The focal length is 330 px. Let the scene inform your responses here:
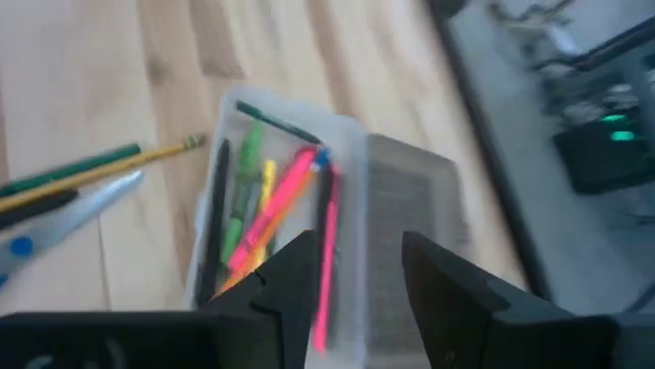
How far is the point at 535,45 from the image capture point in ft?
9.568

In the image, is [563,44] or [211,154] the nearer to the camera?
[211,154]

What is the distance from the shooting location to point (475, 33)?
2.538 metres

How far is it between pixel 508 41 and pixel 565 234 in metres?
1.626

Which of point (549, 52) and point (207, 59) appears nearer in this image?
point (207, 59)

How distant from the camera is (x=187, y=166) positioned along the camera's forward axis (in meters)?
0.265

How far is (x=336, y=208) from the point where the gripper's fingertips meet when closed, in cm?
19.4

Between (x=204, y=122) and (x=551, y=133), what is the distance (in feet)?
10.000

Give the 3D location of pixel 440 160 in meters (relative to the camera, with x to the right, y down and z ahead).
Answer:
(0.127, -0.030, 0.377)

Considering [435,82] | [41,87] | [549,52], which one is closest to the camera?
[41,87]

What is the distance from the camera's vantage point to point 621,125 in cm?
221.8

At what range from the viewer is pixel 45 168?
0.714ft

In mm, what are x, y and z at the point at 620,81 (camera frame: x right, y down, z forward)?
(2176, -781, 2448)

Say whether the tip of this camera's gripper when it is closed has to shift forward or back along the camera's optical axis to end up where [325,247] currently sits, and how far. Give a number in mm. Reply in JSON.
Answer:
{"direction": "forward", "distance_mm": 178}

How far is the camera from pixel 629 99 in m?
2.270

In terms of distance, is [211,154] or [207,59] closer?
[211,154]

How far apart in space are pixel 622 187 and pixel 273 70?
2812 millimetres

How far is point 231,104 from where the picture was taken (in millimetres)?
297

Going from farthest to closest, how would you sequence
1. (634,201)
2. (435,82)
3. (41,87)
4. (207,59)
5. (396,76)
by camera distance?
(634,201) > (435,82) > (396,76) > (207,59) > (41,87)

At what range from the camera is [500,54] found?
103.90 inches

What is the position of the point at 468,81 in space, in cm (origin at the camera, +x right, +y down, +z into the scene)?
(20.7, -15.5, 49.0)

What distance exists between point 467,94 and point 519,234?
21.1 centimetres

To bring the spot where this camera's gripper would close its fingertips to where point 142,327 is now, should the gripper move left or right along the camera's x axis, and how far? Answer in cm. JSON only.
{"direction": "left", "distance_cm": 3.0}

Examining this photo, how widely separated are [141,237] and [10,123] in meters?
0.110

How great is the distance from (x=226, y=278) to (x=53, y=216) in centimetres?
11.6

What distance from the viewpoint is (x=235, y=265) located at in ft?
0.786

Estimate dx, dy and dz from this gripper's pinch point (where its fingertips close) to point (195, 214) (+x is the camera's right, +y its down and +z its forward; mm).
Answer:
(-113, 3, 148)
